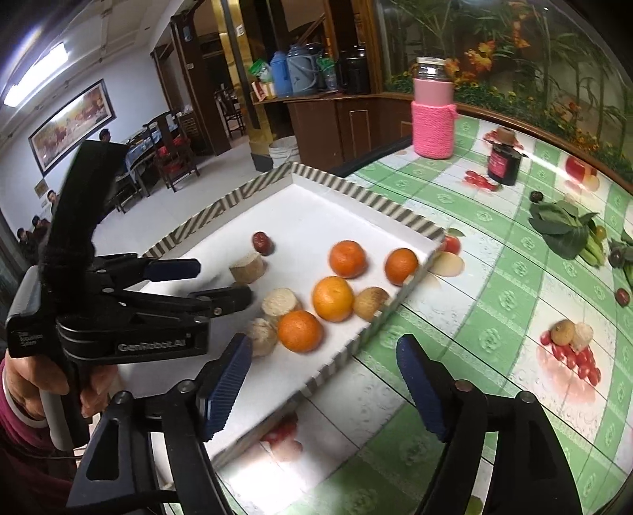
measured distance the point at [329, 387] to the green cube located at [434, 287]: not found
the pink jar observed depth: 301 mm
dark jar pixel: [503, 163]
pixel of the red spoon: not in this picture
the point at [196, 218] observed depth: 249 mm
